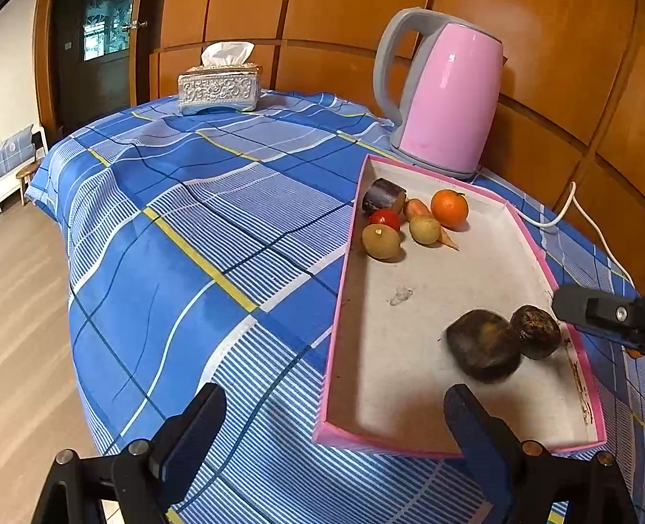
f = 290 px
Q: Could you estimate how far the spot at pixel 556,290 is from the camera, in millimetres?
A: That's 106 millimetres.
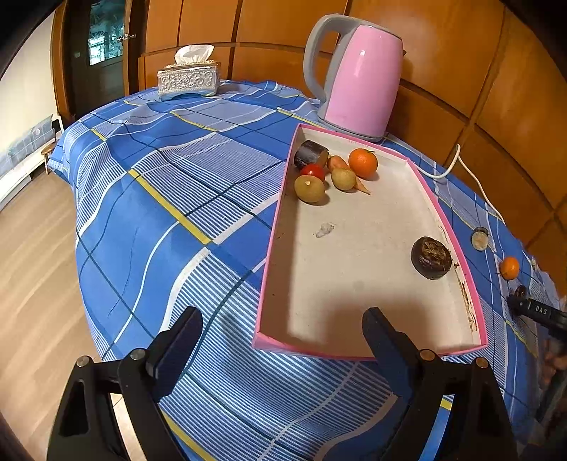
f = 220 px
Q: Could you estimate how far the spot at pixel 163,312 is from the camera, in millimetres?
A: That's 156 millimetres.
